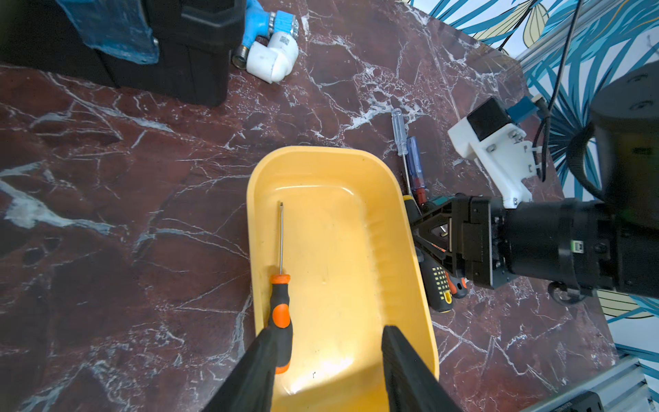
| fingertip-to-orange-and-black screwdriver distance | 13 centimeters |
